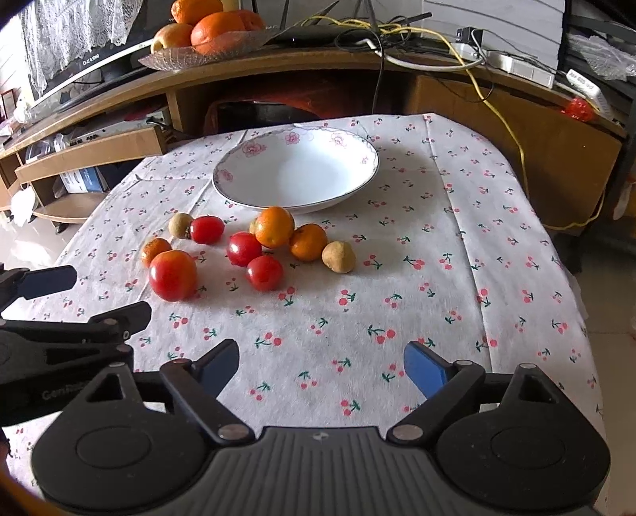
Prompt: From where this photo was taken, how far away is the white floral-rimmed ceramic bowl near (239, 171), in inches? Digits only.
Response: 13.0

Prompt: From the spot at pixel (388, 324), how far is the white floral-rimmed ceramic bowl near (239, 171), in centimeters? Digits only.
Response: 24.9

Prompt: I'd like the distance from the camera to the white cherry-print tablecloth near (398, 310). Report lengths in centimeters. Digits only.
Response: 21.5

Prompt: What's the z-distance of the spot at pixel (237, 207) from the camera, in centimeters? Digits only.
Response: 31.1

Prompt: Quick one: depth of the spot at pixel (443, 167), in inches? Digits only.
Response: 13.4

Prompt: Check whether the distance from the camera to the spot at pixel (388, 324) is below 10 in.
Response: yes

